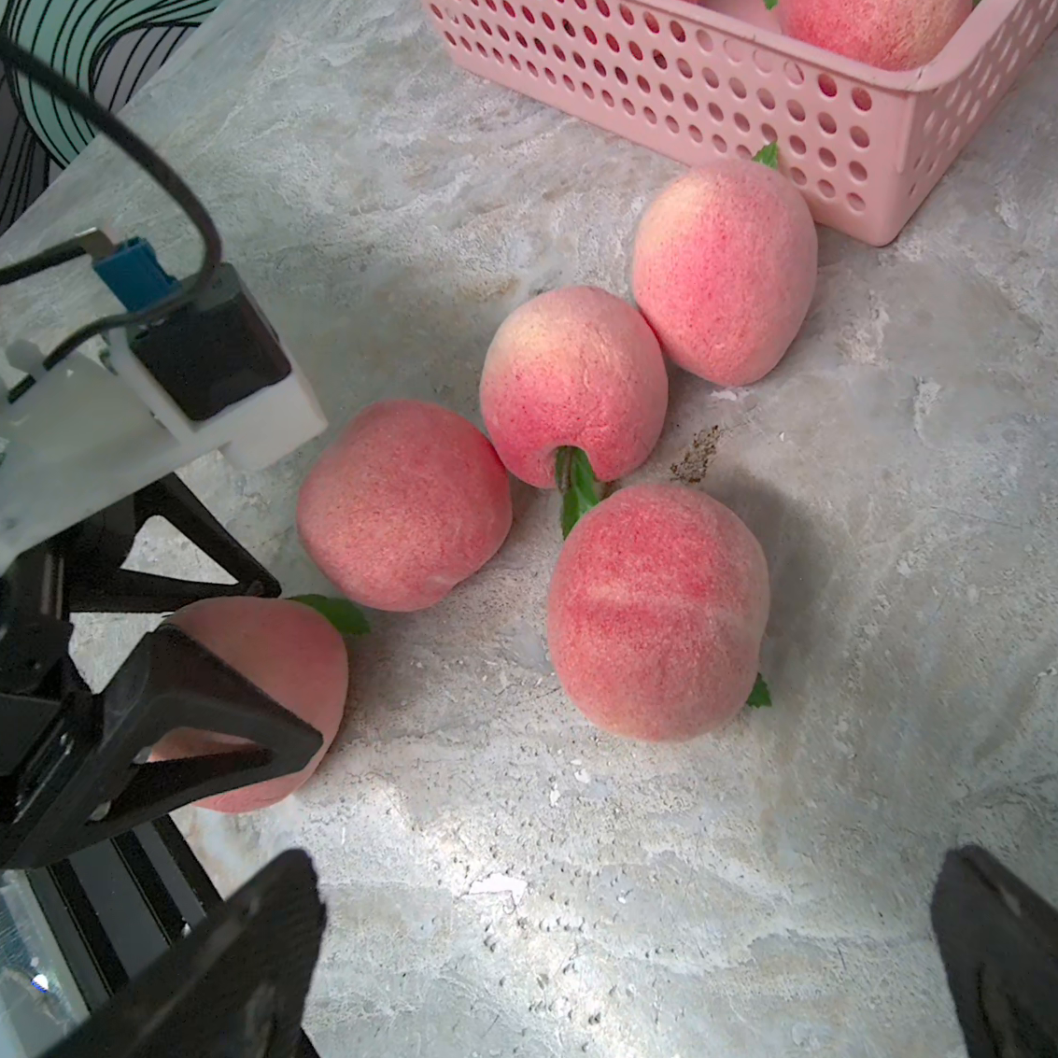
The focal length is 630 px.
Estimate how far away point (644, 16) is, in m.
0.26
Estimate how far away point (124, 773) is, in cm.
18.4
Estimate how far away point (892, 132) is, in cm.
22.4
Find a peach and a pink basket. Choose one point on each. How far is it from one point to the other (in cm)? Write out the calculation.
Peach: at (659, 582), depth ≈ 18.2 cm
Pink basket: at (684, 76), depth ≈ 27.7 cm
Offset across the image ≈ 20.1 cm
Depth offset = 27.7 − 18.2 = 9.5 cm
Total distance = √(offset across the image² + depth offset²) = √(20.1² + 9.5²) = 22.2 cm
